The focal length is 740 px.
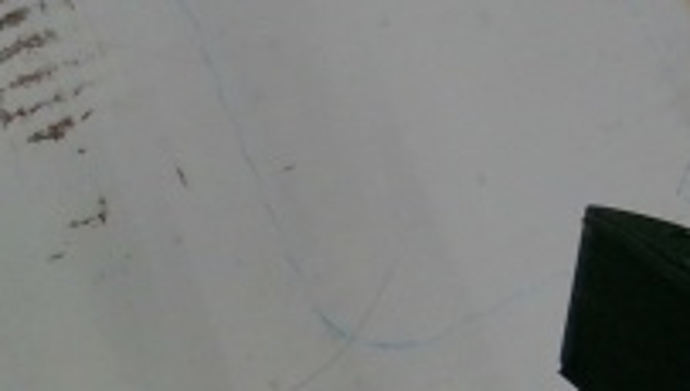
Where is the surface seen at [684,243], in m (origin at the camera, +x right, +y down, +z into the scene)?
(0.036, 0.005, 0.090)

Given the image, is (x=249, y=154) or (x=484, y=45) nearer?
(x=249, y=154)

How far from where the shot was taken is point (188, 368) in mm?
243

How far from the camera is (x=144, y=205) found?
250mm

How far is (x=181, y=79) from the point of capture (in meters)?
0.26

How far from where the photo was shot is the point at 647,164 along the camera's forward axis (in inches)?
12.53

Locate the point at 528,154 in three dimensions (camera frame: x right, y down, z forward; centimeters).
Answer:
(6.8, -1.6, 30.2)

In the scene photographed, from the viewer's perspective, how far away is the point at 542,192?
301 millimetres

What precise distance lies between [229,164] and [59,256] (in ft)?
0.22

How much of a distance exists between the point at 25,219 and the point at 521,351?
18.3 centimetres

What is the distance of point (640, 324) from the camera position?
88mm

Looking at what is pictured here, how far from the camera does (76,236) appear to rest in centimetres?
24.0

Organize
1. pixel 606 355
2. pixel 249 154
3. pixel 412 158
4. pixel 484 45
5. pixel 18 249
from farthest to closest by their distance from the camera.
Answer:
1. pixel 484 45
2. pixel 412 158
3. pixel 249 154
4. pixel 18 249
5. pixel 606 355

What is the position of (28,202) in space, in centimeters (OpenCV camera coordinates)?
(-10.7, 0.2, 23.7)

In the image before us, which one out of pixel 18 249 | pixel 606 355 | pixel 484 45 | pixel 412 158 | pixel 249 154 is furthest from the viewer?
pixel 484 45

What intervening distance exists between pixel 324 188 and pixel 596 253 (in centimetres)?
18.2

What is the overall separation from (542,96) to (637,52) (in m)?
0.05

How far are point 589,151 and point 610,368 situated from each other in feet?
0.75

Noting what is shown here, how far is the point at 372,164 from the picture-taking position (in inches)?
11.05

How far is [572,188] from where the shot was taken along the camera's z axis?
1.001ft

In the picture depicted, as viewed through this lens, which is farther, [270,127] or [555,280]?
[555,280]

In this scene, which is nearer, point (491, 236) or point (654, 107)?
point (491, 236)

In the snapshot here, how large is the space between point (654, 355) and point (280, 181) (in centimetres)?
19.1
